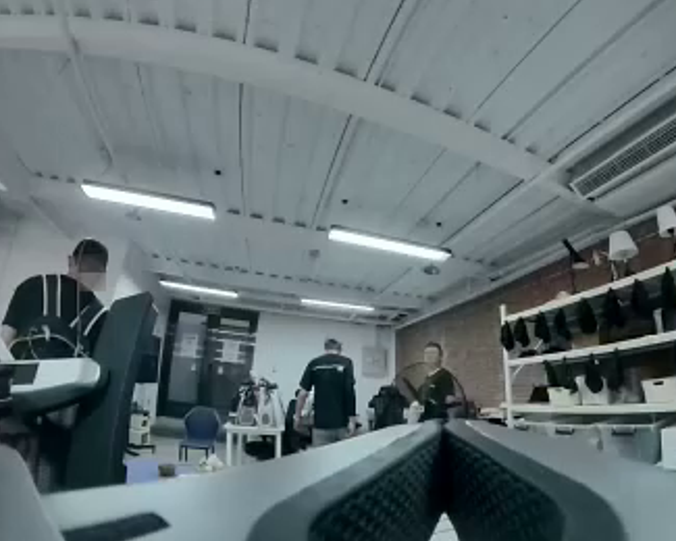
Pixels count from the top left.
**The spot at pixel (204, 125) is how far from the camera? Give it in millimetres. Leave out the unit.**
2429

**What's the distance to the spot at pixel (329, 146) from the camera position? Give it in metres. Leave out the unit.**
2.464

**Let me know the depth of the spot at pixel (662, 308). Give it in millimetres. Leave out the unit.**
1275

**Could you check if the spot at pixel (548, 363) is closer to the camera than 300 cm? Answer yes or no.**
yes

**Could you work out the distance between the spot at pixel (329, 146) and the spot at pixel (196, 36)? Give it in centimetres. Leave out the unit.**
121.2

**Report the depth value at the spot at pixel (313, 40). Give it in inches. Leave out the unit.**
63.7

